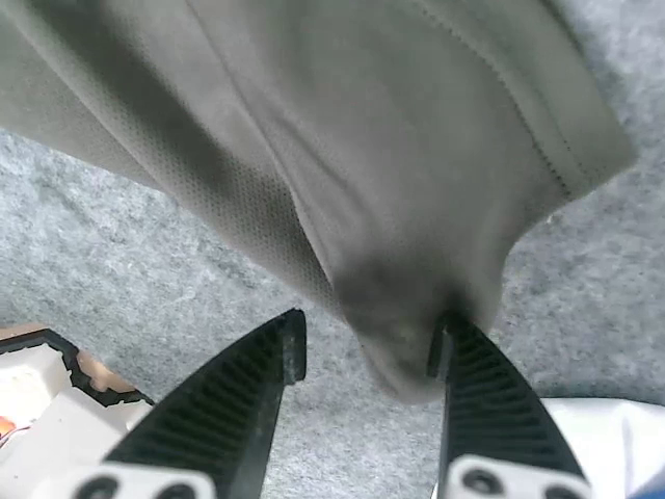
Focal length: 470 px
What's the z-distance of the spot at (x=338, y=265) from the camera?
Answer: It's 150 millimetres away.
I wonder if the spot at (x=153, y=17) is further away from the camera than the spot at (x=346, y=339).
Answer: No
Depth difference? the spot at (x=24, y=18) vs. the spot at (x=154, y=439).
Answer: The spot at (x=24, y=18) is farther by 44 millimetres.
How far back from the lens is the spot at (x=149, y=211)?
Answer: The spot at (x=149, y=211) sits about 175 millimetres away.
